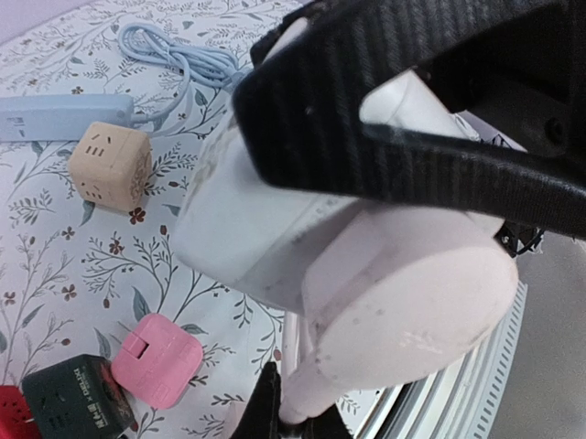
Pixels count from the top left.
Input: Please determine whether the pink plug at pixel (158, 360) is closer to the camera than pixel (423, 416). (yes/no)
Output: Yes.
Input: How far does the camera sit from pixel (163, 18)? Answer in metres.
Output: I'd say 0.415 metres.
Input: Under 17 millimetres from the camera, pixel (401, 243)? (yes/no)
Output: No.
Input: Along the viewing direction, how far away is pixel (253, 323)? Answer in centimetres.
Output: It's about 25.0 centimetres away.
